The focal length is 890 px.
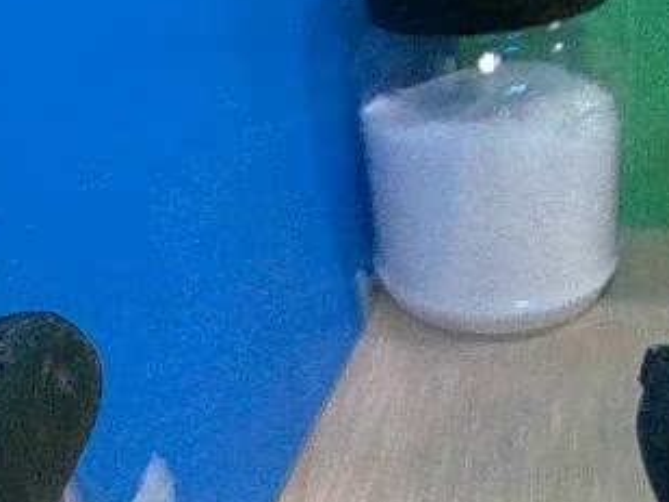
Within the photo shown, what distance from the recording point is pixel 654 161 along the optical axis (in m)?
0.440

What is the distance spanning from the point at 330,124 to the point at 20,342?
0.299 m

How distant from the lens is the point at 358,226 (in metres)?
0.408

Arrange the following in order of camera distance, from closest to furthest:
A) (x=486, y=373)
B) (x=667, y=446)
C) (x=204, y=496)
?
(x=667, y=446) → (x=204, y=496) → (x=486, y=373)

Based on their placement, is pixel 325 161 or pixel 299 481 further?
pixel 325 161

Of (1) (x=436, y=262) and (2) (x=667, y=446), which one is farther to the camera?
(1) (x=436, y=262)

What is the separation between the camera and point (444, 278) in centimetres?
37.7

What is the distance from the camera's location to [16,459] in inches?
2.94

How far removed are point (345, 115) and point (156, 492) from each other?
0.208m

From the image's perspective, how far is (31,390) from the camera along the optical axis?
80 millimetres

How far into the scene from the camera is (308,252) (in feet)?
1.148

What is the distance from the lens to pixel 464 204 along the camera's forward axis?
14.18 inches

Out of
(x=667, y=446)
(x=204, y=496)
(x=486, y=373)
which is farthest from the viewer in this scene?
(x=486, y=373)

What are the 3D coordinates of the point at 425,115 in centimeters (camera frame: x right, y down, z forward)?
(3.5, -5.3, 35.0)

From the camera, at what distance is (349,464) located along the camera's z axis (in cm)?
32.9

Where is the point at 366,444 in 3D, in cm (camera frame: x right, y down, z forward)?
(1.2, 7.5, 33.8)

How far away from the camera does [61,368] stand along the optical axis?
88mm

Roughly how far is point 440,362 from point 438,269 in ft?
0.131

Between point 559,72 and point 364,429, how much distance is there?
0.525ft

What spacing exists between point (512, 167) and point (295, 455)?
5.54 inches

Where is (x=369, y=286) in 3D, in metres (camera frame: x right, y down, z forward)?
(0.016, 0.017, 0.416)

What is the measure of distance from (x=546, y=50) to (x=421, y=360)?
137mm
